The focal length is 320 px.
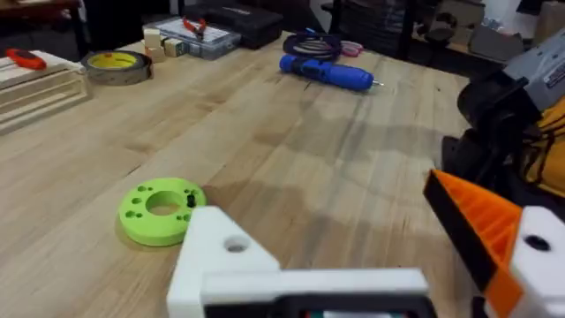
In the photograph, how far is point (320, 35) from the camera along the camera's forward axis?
34.74 inches

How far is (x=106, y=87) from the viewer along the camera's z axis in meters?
0.568

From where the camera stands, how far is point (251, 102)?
0.592 metres

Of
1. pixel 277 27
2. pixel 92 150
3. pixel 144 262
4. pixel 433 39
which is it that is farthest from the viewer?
pixel 433 39

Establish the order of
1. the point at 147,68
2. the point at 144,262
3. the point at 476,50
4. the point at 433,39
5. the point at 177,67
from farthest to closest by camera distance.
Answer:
1. the point at 433,39
2. the point at 476,50
3. the point at 177,67
4. the point at 147,68
5. the point at 144,262

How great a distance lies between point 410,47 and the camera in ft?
5.107

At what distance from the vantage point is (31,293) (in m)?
0.271

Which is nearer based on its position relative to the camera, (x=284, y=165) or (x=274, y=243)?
(x=274, y=243)

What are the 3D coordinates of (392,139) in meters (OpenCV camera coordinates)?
(0.193, -0.039, 0.553)

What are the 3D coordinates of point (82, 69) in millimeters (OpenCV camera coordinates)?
(-308, -144, 500)

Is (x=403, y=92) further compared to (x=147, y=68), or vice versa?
(x=403, y=92)

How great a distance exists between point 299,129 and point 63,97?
0.374 metres

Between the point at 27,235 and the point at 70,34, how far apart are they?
130.61 inches

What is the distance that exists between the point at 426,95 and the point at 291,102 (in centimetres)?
33.0

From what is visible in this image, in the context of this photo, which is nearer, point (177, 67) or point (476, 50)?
point (177, 67)

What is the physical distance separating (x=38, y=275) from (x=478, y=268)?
33.7 cm

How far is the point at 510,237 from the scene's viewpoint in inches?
4.60

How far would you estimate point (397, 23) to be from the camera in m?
1.542

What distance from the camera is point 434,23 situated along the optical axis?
160.5 centimetres

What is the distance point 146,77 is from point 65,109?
15.8 centimetres

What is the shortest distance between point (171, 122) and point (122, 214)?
0.214 metres

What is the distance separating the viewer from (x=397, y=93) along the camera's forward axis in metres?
0.713

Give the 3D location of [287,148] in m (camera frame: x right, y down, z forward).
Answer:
(0.011, -0.020, 0.489)
